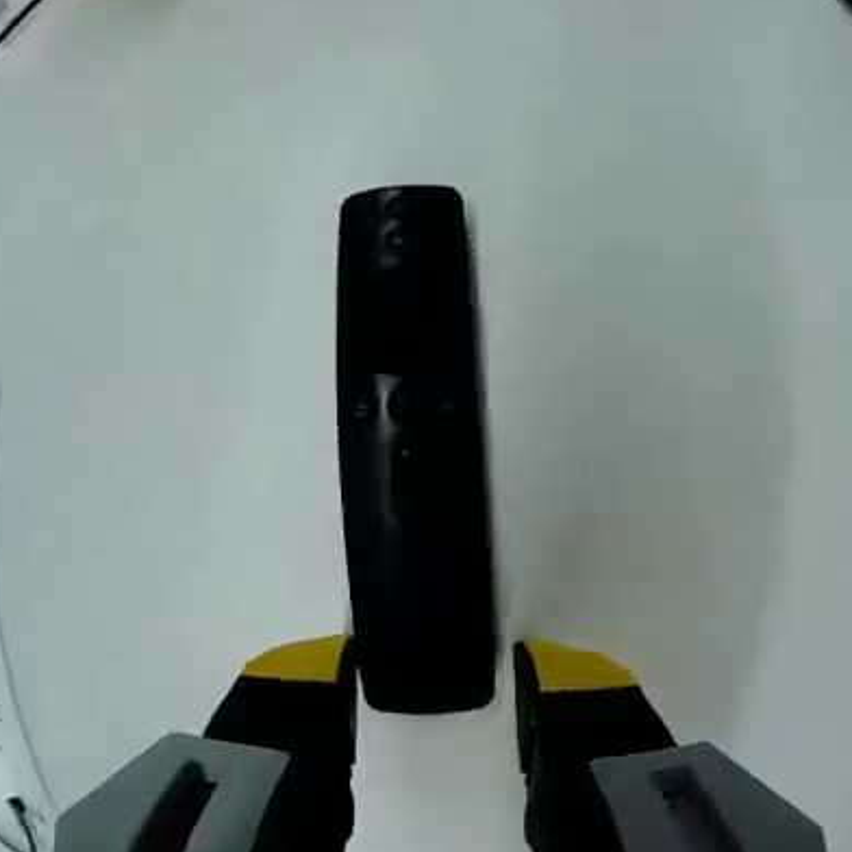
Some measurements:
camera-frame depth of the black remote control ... 4.3 inches
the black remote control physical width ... 1.4 inches
